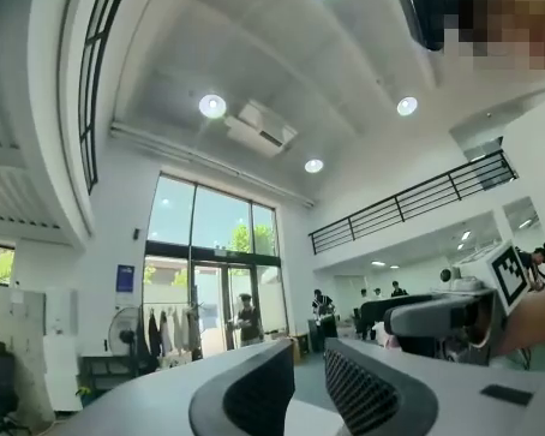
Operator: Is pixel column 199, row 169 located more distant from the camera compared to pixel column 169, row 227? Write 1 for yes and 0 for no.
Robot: 1
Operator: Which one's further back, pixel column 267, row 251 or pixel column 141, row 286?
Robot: Pixel column 267, row 251
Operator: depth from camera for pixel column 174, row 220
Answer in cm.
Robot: 428cm
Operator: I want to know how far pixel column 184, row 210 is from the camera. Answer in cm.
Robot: 454cm
